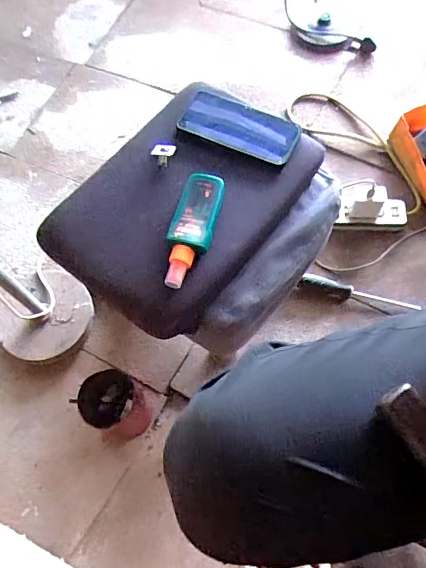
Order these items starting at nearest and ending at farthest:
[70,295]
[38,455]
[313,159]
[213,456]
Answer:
[213,456] → [313,159] → [38,455] → [70,295]

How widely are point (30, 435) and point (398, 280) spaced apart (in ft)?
2.29

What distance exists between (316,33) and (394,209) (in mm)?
463

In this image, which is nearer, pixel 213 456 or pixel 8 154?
pixel 213 456

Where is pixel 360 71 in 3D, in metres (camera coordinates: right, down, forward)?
(0.349, -0.501, 1.067)

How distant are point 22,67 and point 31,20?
12.0 cm

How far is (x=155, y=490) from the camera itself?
27.95 inches

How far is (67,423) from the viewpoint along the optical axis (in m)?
0.74

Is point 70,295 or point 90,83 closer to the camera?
point 70,295

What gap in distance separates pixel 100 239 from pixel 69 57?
743mm

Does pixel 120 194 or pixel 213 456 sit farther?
pixel 120 194

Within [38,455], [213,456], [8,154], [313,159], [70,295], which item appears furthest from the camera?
[8,154]

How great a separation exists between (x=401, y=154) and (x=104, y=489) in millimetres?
810

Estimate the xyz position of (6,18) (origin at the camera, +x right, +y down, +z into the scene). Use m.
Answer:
(-0.490, -0.630, 1.075)

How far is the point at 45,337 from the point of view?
2.597 ft

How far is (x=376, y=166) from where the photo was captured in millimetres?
897

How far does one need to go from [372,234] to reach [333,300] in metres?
0.15

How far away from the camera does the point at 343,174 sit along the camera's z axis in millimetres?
900

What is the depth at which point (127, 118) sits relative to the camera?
0.99 m

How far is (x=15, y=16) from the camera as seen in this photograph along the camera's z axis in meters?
1.08

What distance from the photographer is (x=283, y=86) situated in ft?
3.58

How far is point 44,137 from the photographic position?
98.3cm

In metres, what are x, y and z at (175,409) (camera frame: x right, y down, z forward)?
(-0.062, 0.211, 0.762)
